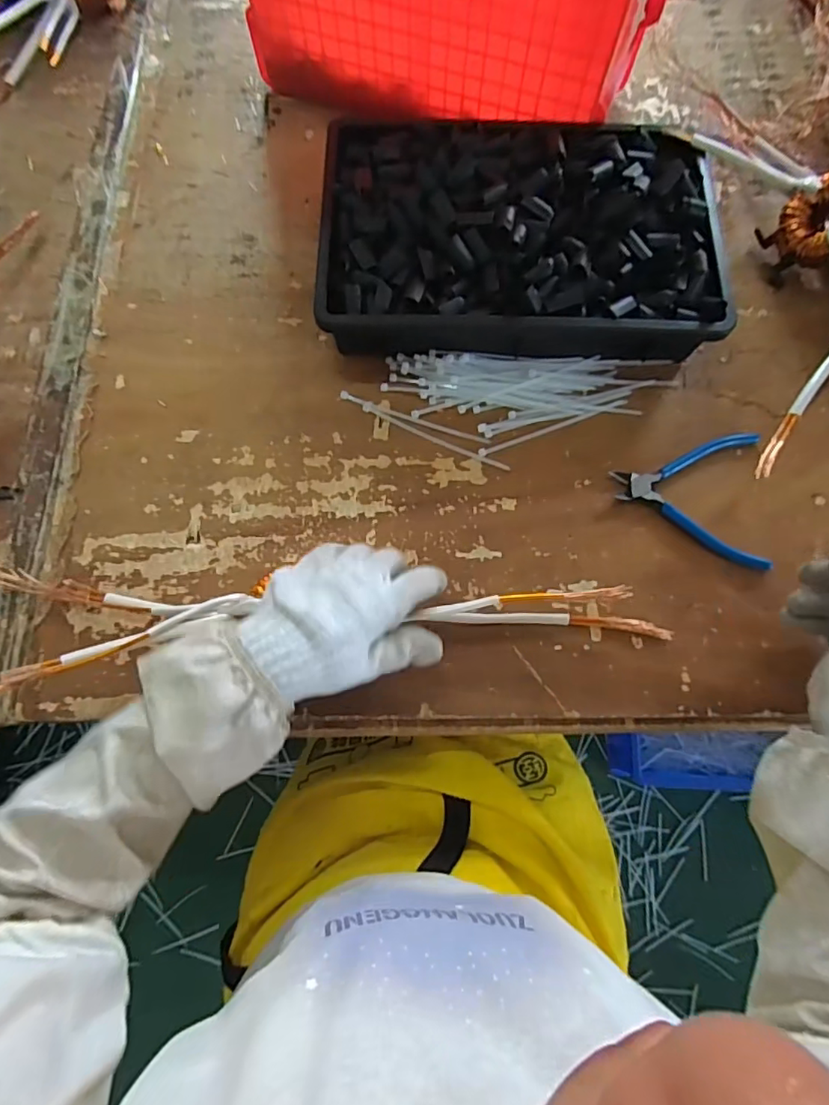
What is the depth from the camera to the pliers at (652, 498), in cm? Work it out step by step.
Opposite edges: (610, 474), (770, 570)
Physical size parallel to the image plane ~ 16.6 cm
Apparent size = sqrt((770 - 610)**2 + (570 - 474)**2) = 187 px
Focal length ~ 540 px
Distance = focal length * physical size / apparent size = 540 * 16.6 / 187 = 47.9 cm
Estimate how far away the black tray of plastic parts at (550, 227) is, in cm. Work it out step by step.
Opposite edges: (317, 237), (723, 245)
Physical size parallel to the image plane ~ 38.9 cm
Apparent size = sqrt((723 - 317)**2 + (245 - 237)**2) = 406 px
Distance = focal length * physical size / apparent size = 540 * 38.9 / 406 = 51.7 cm
